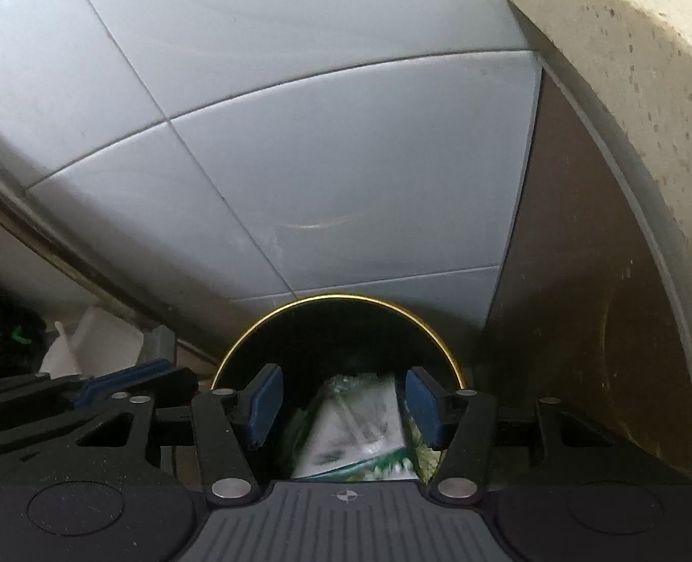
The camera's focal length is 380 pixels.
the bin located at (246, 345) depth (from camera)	352 millimeters
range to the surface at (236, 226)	315 millimeters
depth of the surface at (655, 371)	109 millimeters
